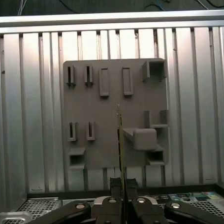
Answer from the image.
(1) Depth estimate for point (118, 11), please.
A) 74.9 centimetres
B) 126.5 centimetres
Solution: B
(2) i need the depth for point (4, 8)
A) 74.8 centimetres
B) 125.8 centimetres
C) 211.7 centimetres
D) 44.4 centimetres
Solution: B
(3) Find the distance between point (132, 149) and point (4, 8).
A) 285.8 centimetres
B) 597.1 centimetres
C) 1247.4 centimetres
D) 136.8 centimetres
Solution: D
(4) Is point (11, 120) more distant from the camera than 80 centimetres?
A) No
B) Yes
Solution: A
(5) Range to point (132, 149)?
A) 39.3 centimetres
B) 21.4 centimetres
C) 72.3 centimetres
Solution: A
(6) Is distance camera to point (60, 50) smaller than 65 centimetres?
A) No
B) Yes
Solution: B
